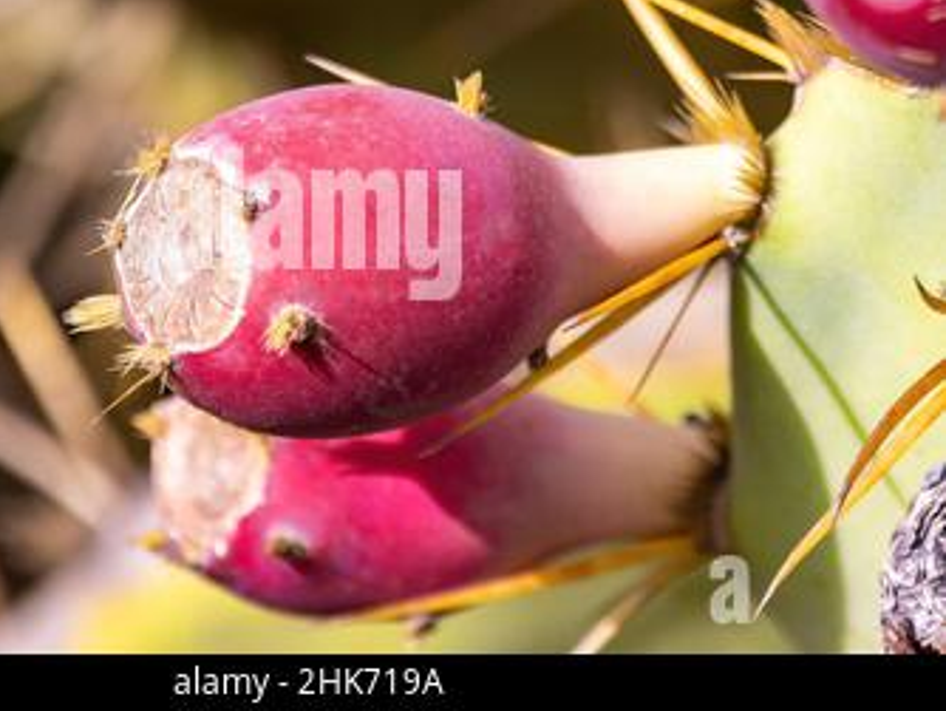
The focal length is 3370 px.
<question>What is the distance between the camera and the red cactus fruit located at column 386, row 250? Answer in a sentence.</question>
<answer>The distance between the lens and the red cactus fruit located at column 386, row 250 is 0.330 m.</answer>
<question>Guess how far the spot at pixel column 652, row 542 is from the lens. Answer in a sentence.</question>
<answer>The spot at pixel column 652, row 542 sits 0.422 m from the camera.</answer>
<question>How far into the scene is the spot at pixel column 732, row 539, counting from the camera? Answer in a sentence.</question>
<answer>The spot at pixel column 732, row 539 sits 0.409 m from the camera.</answer>
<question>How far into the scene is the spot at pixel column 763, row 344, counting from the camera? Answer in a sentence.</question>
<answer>The distance from the camera to the spot at pixel column 763, row 344 comes out to 0.387 m.</answer>
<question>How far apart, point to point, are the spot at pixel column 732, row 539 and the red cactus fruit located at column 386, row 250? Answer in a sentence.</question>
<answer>The 3D distance between the spot at pixel column 732, row 539 and the red cactus fruit located at column 386, row 250 comes to 0.097 m.</answer>
